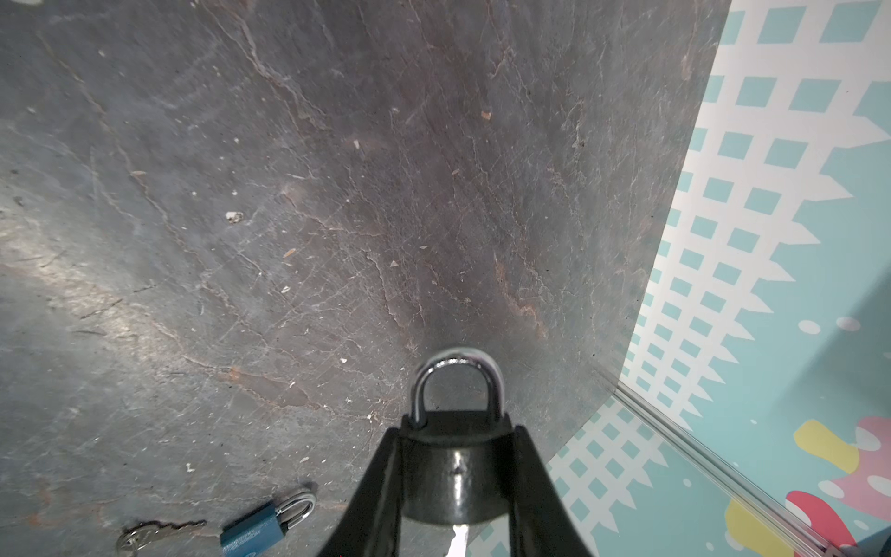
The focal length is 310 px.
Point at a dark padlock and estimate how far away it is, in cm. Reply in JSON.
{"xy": [456, 445], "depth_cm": 8.0}
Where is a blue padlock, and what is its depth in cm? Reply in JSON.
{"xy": [264, 527], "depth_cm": 23.4}
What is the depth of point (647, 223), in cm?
44.1
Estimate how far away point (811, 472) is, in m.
0.522
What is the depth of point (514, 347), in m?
0.371
